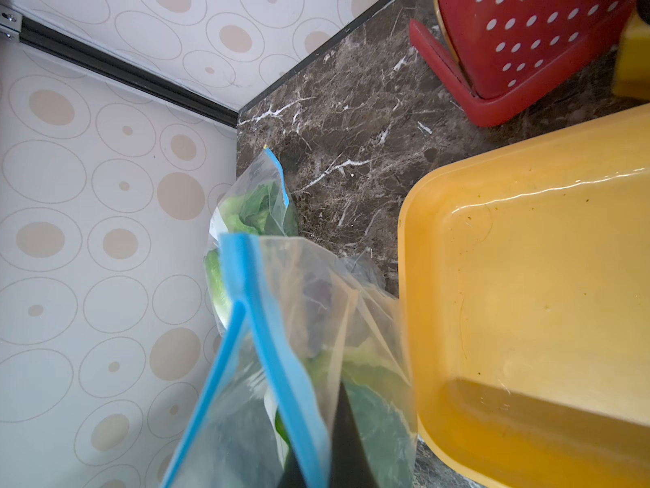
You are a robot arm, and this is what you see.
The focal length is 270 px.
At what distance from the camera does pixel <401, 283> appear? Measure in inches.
10.8 in

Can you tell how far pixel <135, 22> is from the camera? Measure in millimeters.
473 mm

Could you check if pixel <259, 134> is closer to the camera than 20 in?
Nope

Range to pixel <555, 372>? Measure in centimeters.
24.1 cm

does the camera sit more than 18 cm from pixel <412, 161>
Yep

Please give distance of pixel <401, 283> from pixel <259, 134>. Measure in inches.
18.9 in

